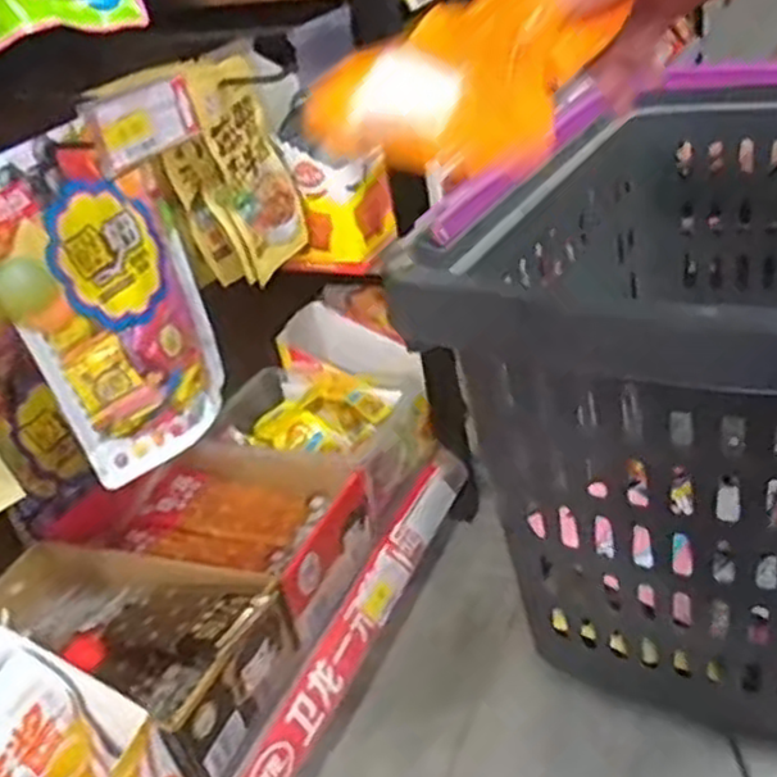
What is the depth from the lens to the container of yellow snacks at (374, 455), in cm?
95.9
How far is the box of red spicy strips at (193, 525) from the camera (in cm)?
84.4
